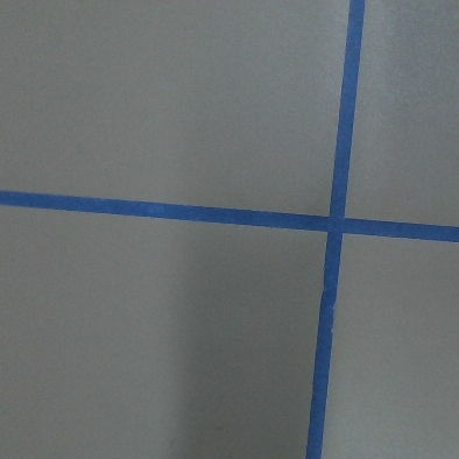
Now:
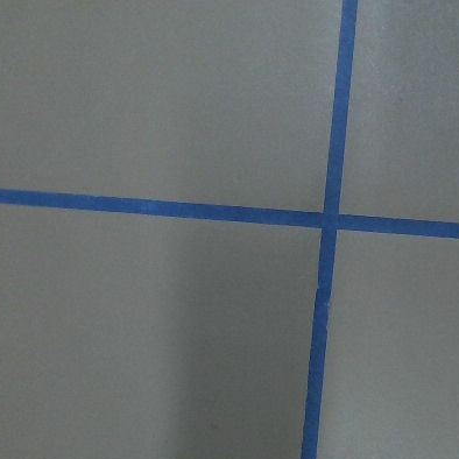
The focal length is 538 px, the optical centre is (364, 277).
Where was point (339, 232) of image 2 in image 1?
[345, 236]
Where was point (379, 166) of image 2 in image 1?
[384, 170]
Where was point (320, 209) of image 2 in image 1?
[326, 213]
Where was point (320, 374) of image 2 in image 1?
[326, 377]
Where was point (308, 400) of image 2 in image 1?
[313, 402]
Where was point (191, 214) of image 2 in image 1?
[198, 218]
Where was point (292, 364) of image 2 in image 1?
[298, 366]
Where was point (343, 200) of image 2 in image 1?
[348, 205]
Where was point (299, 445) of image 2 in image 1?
[304, 447]
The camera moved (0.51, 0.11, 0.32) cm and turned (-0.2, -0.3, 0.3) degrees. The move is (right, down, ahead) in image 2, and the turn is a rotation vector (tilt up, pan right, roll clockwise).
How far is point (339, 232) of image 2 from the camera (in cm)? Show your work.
Same point in image 1: (345, 236)
Lens distortion: small
Without the rotation = (345, 236) rotated by (0.2, 0.3, -0.3) degrees = (348, 234)
Shift in x = 348 - 339 = 9 px, too small to triangulate
Estimated depth ≈ 34.7 cm
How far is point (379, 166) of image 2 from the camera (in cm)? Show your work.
Same point in image 1: (384, 170)
Lens distortion: small
Without the rotation = (384, 170) rotated by (0.2, 0.3, -0.3) degrees = (386, 168)
Shift in x = 386 - 379 = 7 px, too small to triangulate
Estimated depth ≈ 34.7 cm
